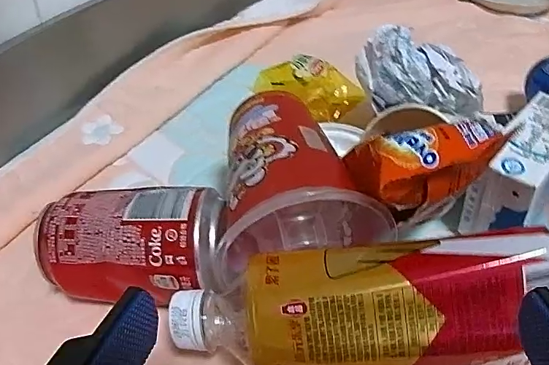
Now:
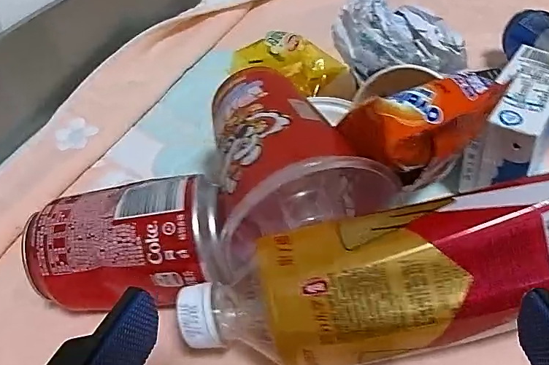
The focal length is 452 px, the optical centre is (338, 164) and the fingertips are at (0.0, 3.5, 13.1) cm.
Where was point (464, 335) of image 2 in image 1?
out of view
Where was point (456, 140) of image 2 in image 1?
[452, 184]
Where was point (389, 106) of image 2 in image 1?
[388, 146]
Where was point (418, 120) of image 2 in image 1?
[414, 163]
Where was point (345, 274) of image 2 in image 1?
[324, 300]
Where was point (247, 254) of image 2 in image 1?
[240, 268]
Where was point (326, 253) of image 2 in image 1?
[310, 278]
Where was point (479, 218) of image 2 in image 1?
[459, 264]
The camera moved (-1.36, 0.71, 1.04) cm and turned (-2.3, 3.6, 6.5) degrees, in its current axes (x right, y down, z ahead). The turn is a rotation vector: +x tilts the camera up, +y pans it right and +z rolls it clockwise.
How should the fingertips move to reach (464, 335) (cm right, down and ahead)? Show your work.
In image 1: out of view, so can't triangulate
Depth ≈ 17.3 cm
Right of the camera ≈ 5.3 cm
Down from the camera ≈ 7.1 cm
Offset = (right, down, depth) − fingertips = (5.3, 7.1, 17.3) − (0.0, 3.5, 13.1) = (5.3, 3.6, 4.2) cm
Would closing now pinch that exact spot? no
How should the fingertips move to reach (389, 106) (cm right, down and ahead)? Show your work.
In image 1: (388, 146)
Lens distortion: small
With the camera's turn undone = (388, 146) rotated by (2.3, -3.6, -6.5) degrees = (356, 124)
Disparity in x = 356 − 389 = -33 px
Pixels from centre = 356 − 338 = 18 px
Depth = (focal length × move right − pixels from centre × move ahead) ÷ disparity = (452 × (-1.36) − 18 × 1.04) ÷ (-33) = (-614.72 − 18.72) ÷ (-33) = -633.44 ÷ (-33) = 19.2 cm
Right of the camera = (x − centre x) × depth ÷ focal length = (389 − 338) × 19.2 ÷ 452 = 2.2 cm
Down from the camera = (y − centre y) × depth ÷ focal length = (106 − 164) × 19.2 ÷ 452 = -2.5 cm
Offset = (right, down, depth) − fingertips = (2.2, -2.5, 19.2) − (0.0, 3.5, 13.1) = (2.2, -6.0, 6.1) cm
Would closing now pinch that exact spot? no
